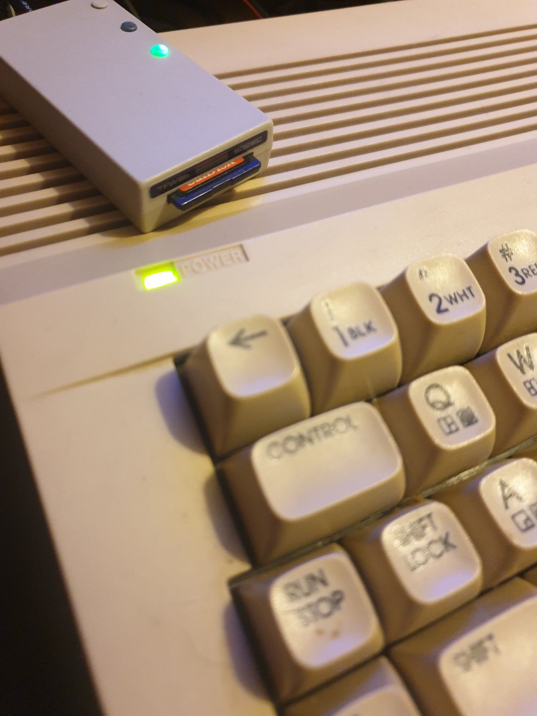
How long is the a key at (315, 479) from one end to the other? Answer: 2.9 cm
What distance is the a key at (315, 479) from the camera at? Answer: 14.5 cm
